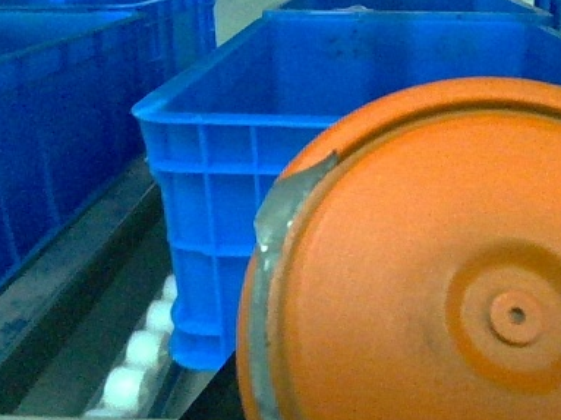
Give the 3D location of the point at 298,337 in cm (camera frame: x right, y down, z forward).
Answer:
(0.3, 1.7, 8.0)

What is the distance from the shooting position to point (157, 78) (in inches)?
32.60

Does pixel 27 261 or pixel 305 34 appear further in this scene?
pixel 305 34

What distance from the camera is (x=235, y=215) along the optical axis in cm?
32.2

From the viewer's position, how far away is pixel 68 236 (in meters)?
0.50

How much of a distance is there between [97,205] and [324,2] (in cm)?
69.7

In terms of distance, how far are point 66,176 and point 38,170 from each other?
0.05m

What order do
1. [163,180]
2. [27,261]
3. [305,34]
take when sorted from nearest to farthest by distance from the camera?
[163,180] → [27,261] → [305,34]

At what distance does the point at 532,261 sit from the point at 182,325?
0.30 m

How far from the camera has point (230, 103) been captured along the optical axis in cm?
48.6

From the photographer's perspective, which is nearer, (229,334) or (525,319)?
(525,319)

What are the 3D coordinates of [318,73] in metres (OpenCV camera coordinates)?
(0.046, -0.163, 0.697)

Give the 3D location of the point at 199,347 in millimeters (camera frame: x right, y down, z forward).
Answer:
(-47, 82, 365)

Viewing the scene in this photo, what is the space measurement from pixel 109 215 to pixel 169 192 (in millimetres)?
225

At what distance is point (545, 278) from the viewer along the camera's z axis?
0.256 feet

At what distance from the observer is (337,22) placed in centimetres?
67.1

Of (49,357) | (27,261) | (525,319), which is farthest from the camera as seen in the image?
(27,261)

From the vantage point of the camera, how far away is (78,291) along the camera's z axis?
0.45 meters

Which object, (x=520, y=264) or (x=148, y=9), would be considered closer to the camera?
(x=520, y=264)

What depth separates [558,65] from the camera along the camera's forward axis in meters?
0.54

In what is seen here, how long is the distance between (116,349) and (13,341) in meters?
0.07

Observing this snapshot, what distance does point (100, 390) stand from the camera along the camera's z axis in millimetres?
384

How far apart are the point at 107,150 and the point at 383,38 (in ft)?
1.08
